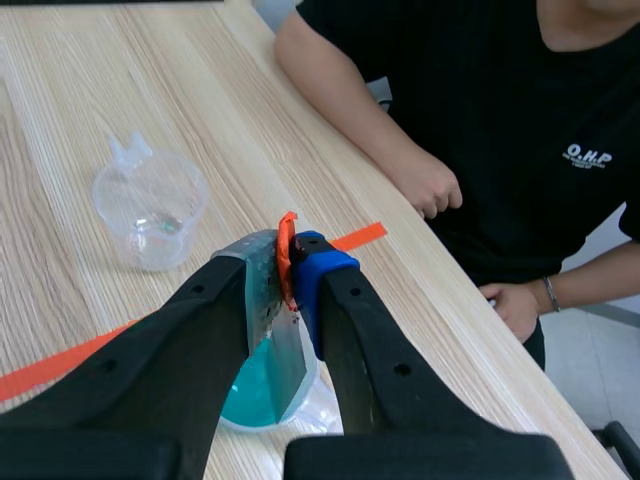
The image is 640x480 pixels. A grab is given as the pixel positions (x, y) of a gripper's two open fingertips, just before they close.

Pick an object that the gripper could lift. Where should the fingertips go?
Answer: [[172, 213], [228, 218]]

